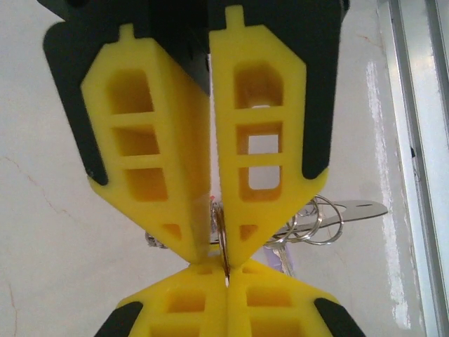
Q: Scanning the picture right to left like Arabic text, which would you reach first, the silver key at 365,208 or the pale key at 284,261?
A: the silver key
Q: If the silver key at 365,208 and the pale key at 284,261 traded places, would the silver key at 365,208 end up to the left or right of the pale key at 284,261?
A: left
Q: If a printer prints this photo starting from its top edge, which of the silver key at 365,208 or the pale key at 284,261 gets printed first?
A: the silver key
